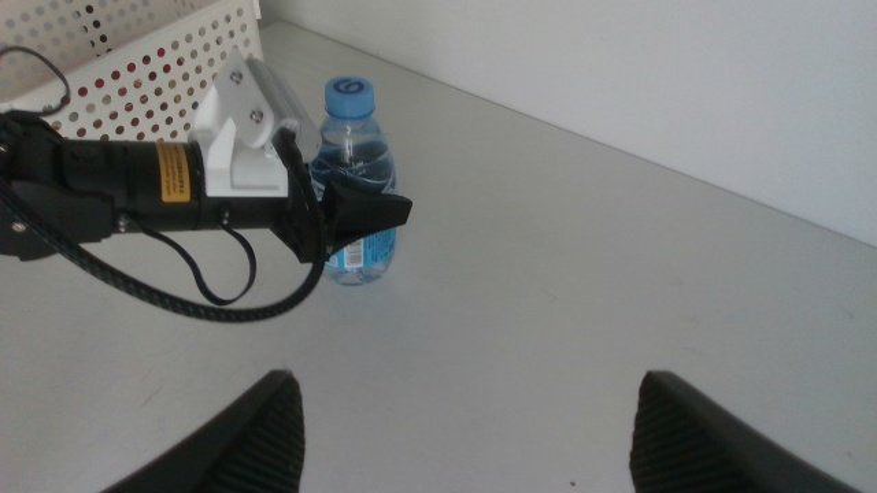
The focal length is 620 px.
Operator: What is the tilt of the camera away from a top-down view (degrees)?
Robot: 44°
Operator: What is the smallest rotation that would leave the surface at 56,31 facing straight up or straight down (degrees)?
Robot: 87°
